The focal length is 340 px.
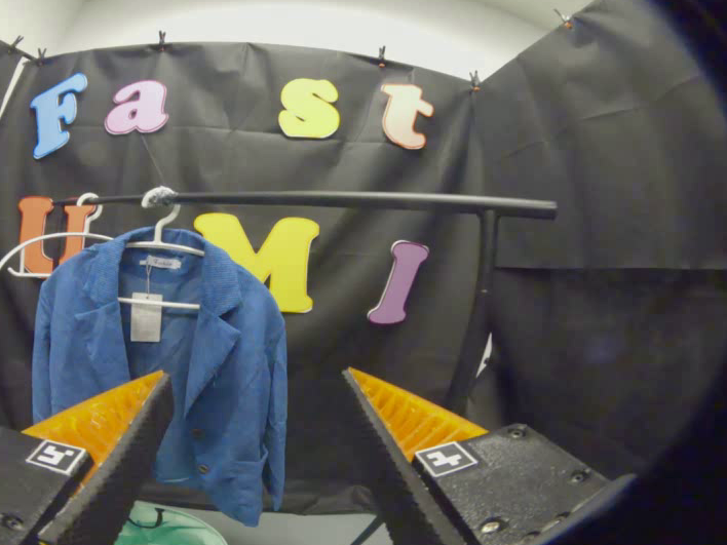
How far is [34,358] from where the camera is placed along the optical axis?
306mm

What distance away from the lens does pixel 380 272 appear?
100.7cm

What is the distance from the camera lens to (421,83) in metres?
1.072

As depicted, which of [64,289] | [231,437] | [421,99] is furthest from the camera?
[421,99]

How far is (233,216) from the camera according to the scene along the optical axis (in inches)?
33.86

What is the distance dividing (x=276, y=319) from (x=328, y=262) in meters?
0.490

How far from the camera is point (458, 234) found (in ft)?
3.529

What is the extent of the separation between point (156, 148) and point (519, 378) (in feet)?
4.495

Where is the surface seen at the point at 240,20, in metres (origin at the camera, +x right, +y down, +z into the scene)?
(-0.444, -1.343, 1.015)

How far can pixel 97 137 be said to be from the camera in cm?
68.7

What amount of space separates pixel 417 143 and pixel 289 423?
1.162 meters

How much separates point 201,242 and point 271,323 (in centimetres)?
17.6

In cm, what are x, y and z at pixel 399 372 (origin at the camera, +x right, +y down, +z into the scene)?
(14.2, 37.9, 107.3)

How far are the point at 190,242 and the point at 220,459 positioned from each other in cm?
43.2

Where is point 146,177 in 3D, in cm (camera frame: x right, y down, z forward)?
(-62.2, -32.2, 76.4)

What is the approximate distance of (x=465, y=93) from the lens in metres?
1.111

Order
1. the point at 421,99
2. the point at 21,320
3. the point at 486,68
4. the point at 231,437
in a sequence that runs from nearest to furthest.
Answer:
the point at 231,437
the point at 21,320
the point at 421,99
the point at 486,68

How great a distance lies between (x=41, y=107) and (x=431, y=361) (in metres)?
1.744

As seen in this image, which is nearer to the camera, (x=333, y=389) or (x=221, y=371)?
(x=221, y=371)

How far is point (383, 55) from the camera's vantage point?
105.0 centimetres

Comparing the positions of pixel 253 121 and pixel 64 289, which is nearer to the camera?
pixel 64 289

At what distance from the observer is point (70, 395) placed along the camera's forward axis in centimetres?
32.3

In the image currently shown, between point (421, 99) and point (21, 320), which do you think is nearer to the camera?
point (21, 320)
